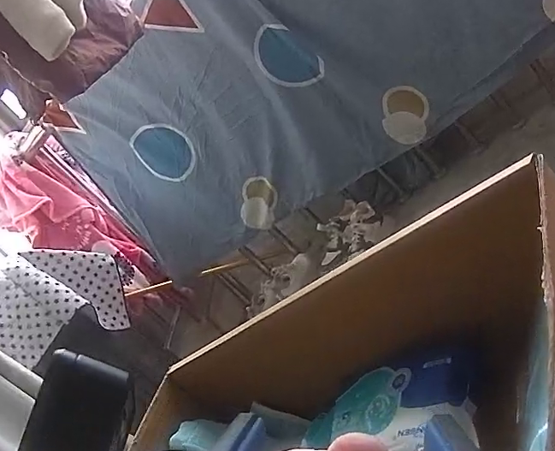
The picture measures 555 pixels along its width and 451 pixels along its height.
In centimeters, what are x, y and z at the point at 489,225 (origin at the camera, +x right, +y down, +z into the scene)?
(12.6, -0.1, 36.9)

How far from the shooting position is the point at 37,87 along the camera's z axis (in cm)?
156.6

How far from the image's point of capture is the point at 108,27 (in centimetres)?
177.0

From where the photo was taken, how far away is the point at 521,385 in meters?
0.371

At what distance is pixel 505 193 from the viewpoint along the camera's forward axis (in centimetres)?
35.2

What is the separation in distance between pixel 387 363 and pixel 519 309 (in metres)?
0.110

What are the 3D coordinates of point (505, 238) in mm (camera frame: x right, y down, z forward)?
(137, 6, 369)

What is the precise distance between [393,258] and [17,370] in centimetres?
133.6

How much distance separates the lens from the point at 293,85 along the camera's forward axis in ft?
6.194

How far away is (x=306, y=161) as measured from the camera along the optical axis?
6.543 ft

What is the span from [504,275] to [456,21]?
142.6 cm

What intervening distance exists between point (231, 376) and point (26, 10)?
51.14 inches

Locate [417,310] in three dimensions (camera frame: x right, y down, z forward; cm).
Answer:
(9.5, 5.7, 42.3)

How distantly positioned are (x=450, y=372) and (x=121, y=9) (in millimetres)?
1688

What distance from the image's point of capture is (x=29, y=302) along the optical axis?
176.3 centimetres

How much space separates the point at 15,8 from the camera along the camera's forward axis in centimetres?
145.6

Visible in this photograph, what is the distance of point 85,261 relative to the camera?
2.045 meters

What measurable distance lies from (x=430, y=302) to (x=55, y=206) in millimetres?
2313
